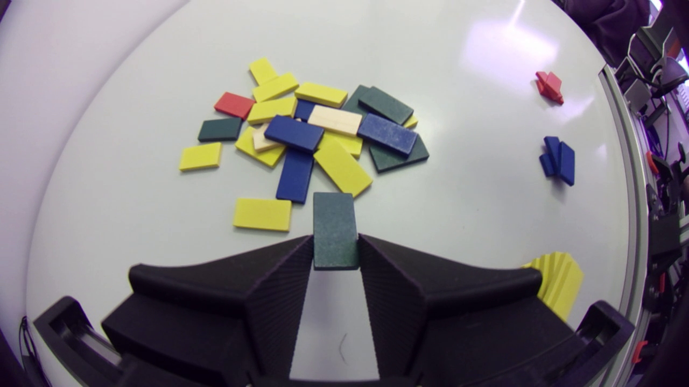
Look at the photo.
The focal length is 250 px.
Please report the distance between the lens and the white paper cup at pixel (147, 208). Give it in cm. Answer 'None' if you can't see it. None
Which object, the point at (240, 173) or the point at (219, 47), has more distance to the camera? point at (219, 47)
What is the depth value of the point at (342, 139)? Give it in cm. 18.3
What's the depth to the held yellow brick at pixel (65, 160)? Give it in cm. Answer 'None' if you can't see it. None
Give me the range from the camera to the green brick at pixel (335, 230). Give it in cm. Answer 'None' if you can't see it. 12.9
